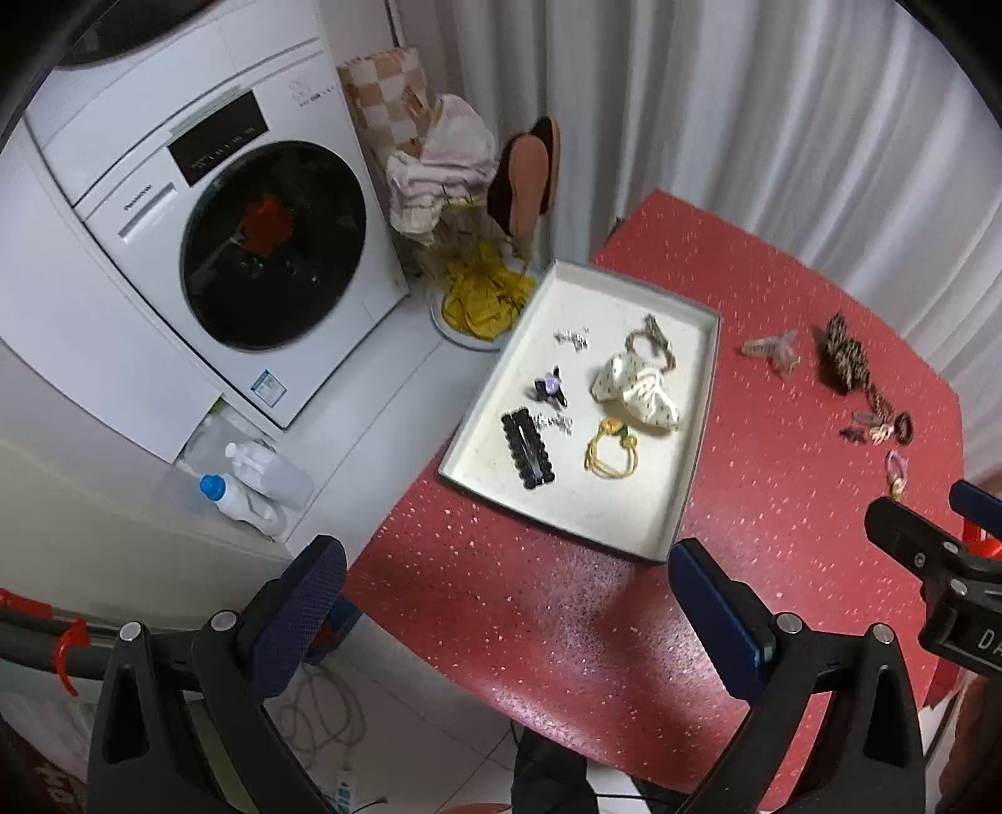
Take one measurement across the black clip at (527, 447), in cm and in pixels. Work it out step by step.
Real size ≈ 7.9 cm
Endpoints: (514, 410), (541, 486)
Size in the image = √((541 − 514)² + (486 − 410)²) = 81 px
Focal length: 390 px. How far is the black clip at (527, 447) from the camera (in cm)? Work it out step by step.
Depth = focal length × real size / size in the image = 390 × 7.9 / 81 = 38.0 cm
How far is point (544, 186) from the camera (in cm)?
67.1
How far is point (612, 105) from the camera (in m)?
0.60
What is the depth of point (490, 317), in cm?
109.7
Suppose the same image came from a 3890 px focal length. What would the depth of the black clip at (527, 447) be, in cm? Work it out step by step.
Depth = focal length × real size / size in the image = 3890 × 7.9 / 81 = 379.4 cm
